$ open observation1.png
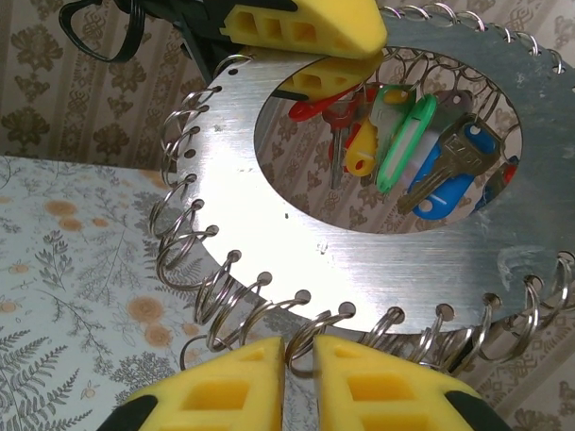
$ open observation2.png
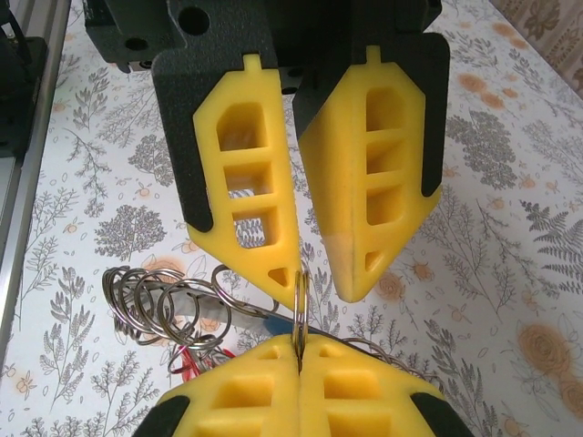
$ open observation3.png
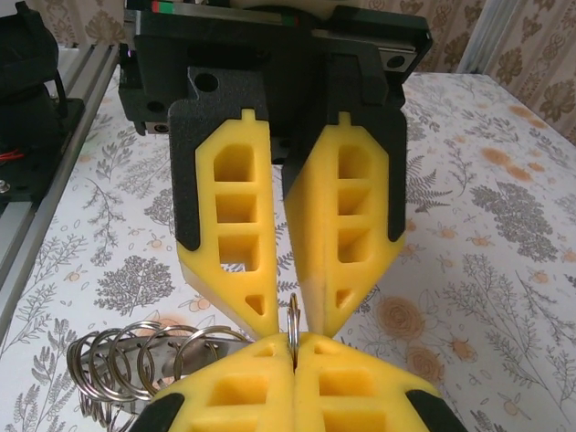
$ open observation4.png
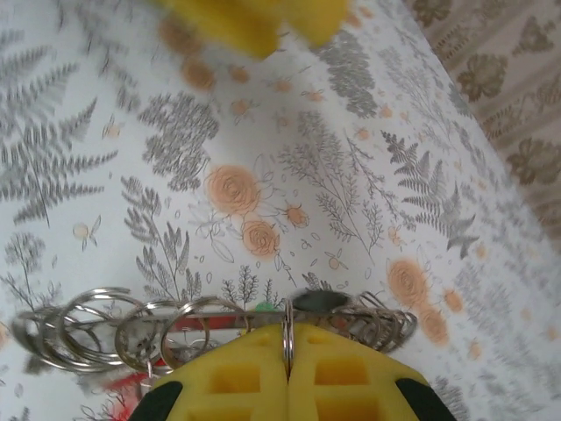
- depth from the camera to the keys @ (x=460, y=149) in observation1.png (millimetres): 151
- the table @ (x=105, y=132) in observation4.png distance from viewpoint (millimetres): 231
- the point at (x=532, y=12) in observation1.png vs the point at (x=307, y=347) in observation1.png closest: point at (x=307, y=347) in observation1.png
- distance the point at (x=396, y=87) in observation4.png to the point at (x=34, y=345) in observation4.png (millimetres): 421
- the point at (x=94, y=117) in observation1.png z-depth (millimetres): 701
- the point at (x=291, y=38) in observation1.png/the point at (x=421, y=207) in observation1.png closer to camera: point at (x=291, y=38) in observation1.png
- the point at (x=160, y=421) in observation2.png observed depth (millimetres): 57
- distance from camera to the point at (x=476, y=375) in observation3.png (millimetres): 274
